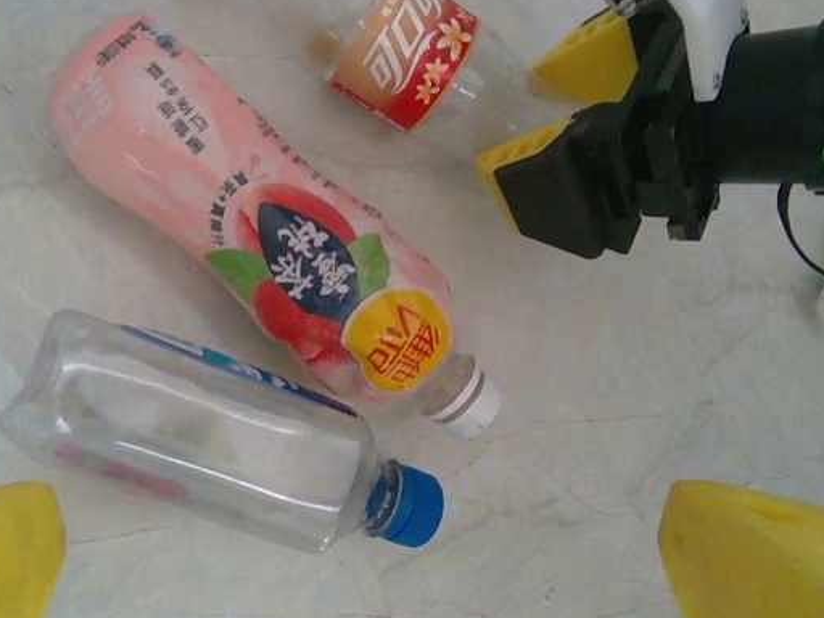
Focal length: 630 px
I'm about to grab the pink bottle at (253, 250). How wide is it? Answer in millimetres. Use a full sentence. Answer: The pink bottle at (253, 250) measures 56 millimetres across.
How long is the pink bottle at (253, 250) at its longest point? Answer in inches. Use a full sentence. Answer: The span of the pink bottle at (253, 250) along its longest direction is 8.0 inches.
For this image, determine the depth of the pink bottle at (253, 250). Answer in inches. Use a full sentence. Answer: Measured from the camera, the pink bottle at (253, 250) is 8.7 inches away.
